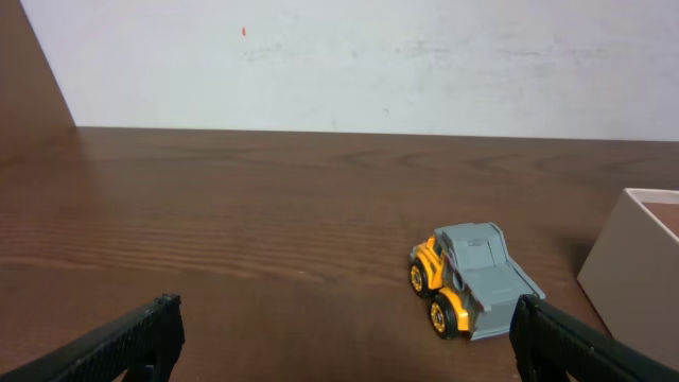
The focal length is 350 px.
How far past the fingertips, in the pointing direction, is the truck?
Options: 4.6 inches | 7.6 inches | 12.6 inches
Answer: 4.6 inches
What left-right shift would put the TCP in line with the truck?
Options: 3.6 inches left | 3.6 inches right
Answer: 3.6 inches right
